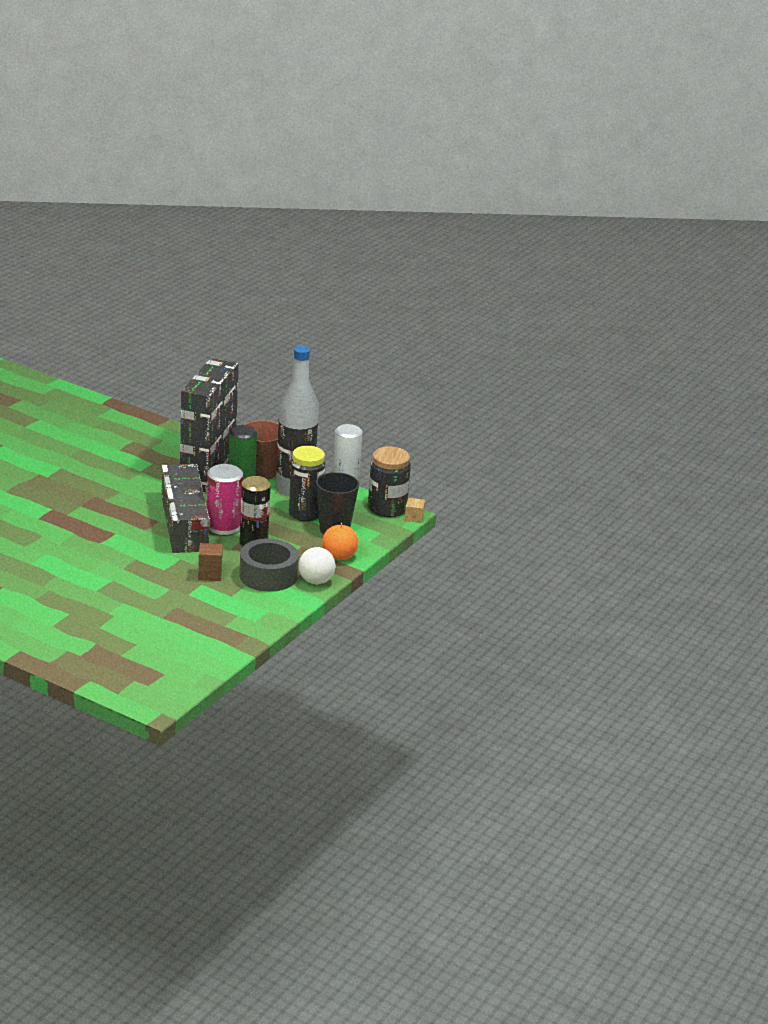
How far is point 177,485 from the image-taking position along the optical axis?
365.6 cm

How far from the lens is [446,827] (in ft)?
13.086

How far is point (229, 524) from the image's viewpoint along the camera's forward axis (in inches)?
143.00

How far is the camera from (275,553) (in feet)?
11.653

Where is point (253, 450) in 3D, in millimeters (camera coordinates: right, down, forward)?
(-251, -118, 3737)

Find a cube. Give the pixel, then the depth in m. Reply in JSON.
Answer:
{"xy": [414, 510], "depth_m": 3.726}

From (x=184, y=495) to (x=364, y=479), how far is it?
1.652m

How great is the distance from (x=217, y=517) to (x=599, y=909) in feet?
3.532

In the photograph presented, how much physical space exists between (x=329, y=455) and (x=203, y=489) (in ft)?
5.202

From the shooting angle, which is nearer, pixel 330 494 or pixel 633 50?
pixel 330 494

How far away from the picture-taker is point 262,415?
5531 millimetres

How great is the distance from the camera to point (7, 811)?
3.937 m

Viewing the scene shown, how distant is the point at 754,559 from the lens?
501.7cm

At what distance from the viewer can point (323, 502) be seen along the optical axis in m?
3.630

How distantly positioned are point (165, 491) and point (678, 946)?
4.304 feet

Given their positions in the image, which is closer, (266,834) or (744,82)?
(266,834)

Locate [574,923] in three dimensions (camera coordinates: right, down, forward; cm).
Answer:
(36.9, 79.7, 376.2)

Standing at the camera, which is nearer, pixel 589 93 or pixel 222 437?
pixel 222 437
